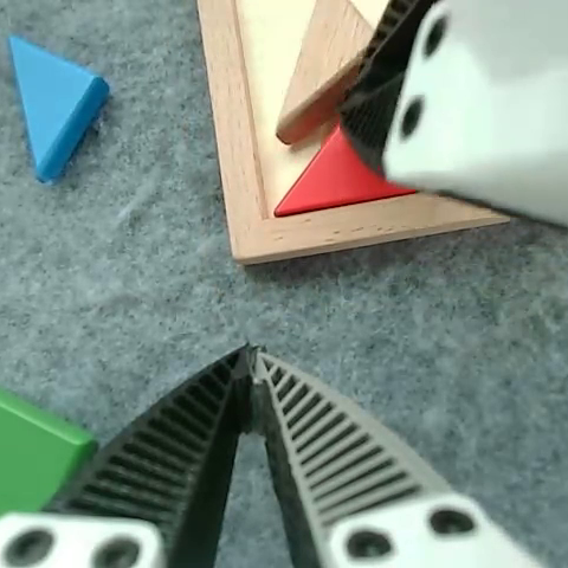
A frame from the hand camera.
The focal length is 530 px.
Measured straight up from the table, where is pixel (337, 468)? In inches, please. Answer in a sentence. Its height is 1.8 in.
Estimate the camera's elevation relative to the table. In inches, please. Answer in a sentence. It's 5.4 in up.
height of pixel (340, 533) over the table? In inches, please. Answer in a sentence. Its height is 2.4 in.
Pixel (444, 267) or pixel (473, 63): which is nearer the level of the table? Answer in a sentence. Pixel (444, 267) is lower.
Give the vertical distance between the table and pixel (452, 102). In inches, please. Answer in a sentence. It's 3.0 in up.
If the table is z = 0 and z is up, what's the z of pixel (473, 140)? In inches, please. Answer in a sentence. It's 3.0 in up.
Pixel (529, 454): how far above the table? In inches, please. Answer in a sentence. It's 0.0 in up.
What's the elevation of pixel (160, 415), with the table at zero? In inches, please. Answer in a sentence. Its height is 1.5 in.
